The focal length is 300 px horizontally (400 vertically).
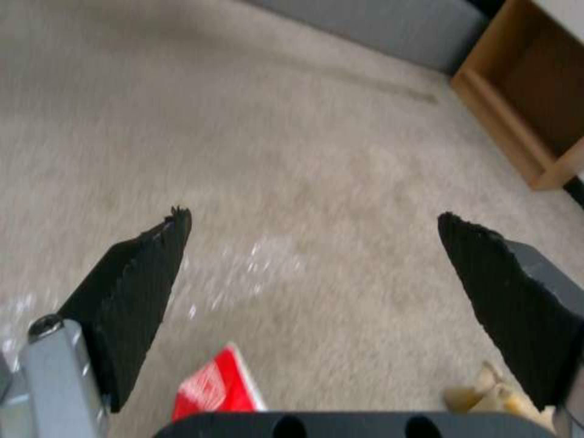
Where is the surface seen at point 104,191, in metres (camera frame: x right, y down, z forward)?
(-0.174, -0.020, 0.275)

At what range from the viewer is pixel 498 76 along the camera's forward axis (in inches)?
44.65

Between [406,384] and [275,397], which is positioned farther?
[406,384]

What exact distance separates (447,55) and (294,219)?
952 millimetres

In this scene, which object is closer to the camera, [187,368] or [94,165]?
[187,368]

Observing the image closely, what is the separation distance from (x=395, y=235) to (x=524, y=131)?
757 millimetres

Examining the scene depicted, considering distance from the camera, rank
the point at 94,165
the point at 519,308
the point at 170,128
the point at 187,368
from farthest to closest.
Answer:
the point at 170,128 → the point at 94,165 → the point at 187,368 → the point at 519,308

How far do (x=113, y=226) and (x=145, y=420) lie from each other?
0.420ft

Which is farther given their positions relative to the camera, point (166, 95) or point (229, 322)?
point (166, 95)

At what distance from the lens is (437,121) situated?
0.766 m

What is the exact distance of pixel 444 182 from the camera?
60.3 centimetres

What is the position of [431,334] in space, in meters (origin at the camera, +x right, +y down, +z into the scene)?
(0.177, 0.109, 0.373)

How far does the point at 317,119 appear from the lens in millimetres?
503

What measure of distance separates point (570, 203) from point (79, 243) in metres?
1.264

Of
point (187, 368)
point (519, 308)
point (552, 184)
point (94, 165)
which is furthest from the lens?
point (552, 184)

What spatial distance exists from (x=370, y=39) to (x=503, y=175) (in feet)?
1.503

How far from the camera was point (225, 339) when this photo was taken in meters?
0.259

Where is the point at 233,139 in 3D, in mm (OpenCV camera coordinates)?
(-76, -80, 390)

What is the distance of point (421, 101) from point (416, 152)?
233 mm

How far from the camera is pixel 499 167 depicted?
0.803m

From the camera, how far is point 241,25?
557 millimetres

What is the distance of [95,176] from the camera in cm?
27.8

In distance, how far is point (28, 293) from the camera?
0.212 metres
